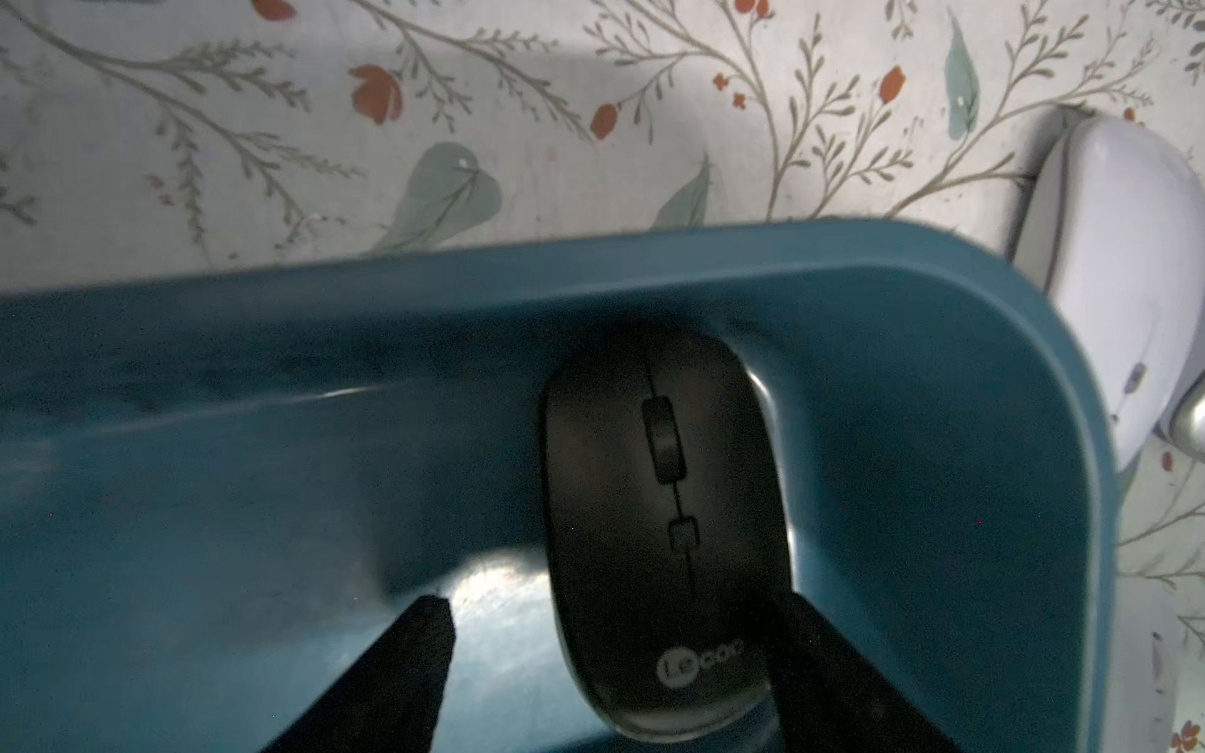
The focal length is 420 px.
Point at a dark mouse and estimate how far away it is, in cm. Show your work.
Pixel: (667, 524)
Endpoints: (548, 548), (784, 520)
Apparent size = sqrt((784 - 548)**2 + (548 - 520)**2) = 238 px
Real size ~ 5.1 cm
Distance from the camera = focal length * real size / apparent size = 420 * 5.1 / 238 = 9.0 cm
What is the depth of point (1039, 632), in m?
0.072
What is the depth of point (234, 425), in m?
0.095
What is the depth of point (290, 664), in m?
0.105
